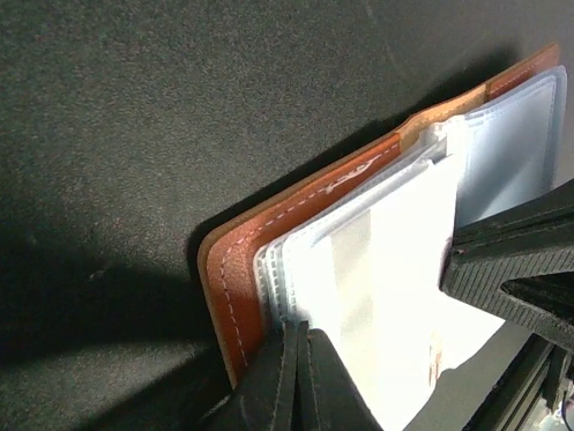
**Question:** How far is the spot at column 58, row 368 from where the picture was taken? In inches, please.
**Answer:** about 2.7 in

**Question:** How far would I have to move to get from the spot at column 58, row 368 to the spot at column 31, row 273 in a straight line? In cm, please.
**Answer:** about 1.6 cm

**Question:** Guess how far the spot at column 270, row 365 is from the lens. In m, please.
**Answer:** about 0.074 m

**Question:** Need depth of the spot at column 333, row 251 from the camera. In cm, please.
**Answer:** about 9.4 cm

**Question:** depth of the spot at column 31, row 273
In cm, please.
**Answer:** about 6.1 cm

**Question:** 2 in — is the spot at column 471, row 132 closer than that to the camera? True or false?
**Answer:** false

